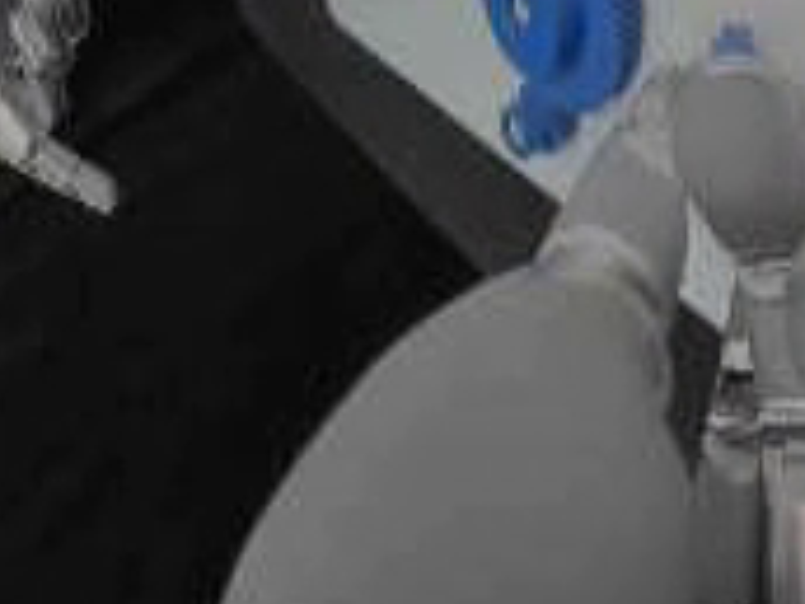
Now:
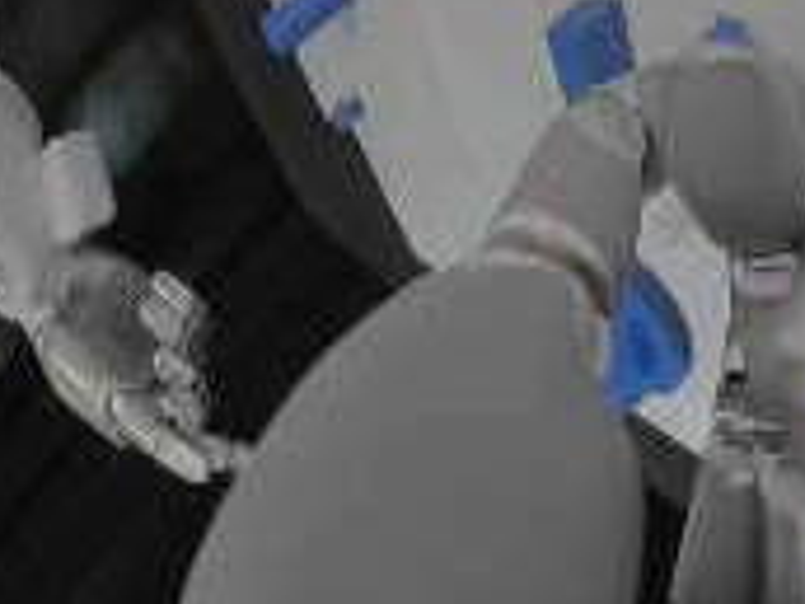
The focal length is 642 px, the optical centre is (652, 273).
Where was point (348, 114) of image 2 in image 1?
out of view
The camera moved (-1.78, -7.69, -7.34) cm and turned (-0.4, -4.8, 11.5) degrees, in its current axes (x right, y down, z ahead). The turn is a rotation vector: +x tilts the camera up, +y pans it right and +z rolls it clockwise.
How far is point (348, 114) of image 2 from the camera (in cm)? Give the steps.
Match in image 1: out of view, so can't triangulate
Depth ~ 29.0 cm
